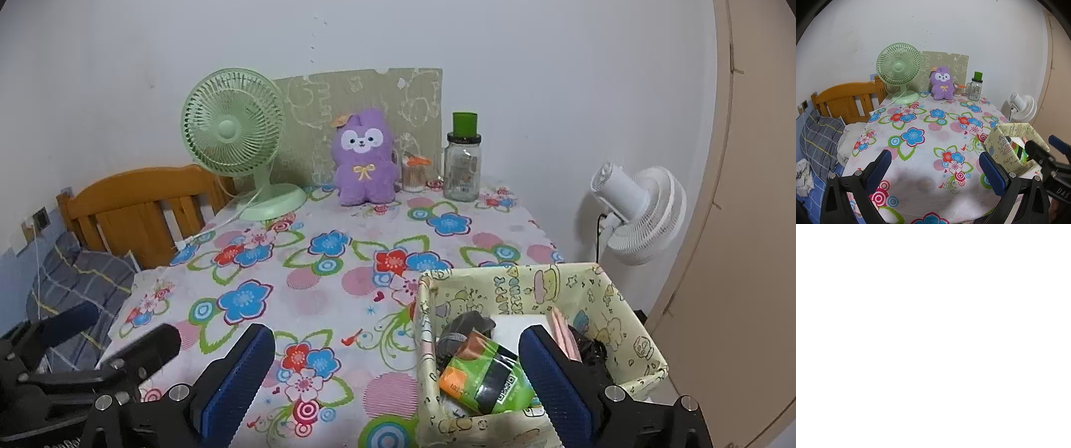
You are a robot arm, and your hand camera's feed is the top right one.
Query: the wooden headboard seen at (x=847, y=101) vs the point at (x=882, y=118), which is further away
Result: the wooden headboard seen at (x=847, y=101)
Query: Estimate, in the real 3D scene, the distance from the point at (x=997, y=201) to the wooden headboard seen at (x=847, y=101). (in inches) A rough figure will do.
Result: roughly 41 inches
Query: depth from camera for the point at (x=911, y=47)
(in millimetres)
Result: roughly 382 millimetres
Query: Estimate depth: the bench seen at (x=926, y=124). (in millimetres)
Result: roughly 422 millimetres
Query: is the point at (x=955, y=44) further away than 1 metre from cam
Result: no
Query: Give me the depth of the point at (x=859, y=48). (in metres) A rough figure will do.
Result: roughly 0.45 metres
